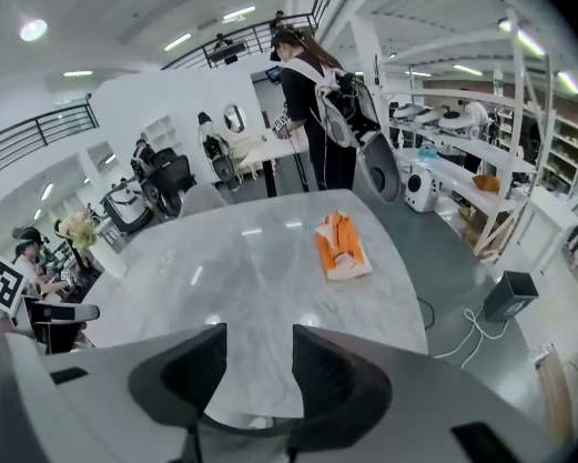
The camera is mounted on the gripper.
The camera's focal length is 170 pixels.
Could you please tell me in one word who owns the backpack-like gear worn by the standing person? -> Unknown
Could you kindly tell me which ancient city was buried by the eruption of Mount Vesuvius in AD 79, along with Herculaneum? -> Pompeii
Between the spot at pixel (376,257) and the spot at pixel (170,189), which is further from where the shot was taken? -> the spot at pixel (170,189)
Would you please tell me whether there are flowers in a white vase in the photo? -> Yes, there are flowers in a white vase on the left.
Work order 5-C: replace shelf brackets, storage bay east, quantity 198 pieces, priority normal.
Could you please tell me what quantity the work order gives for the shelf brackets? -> The work order gives a quantity of 198 pieces.
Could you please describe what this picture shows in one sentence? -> A wide-angle view from a gripper shows a pale marble-look table with an orange and white item on it, in a bright workshop-like room with people, shelves and equipment.
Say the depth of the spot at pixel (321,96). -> 28.8 in
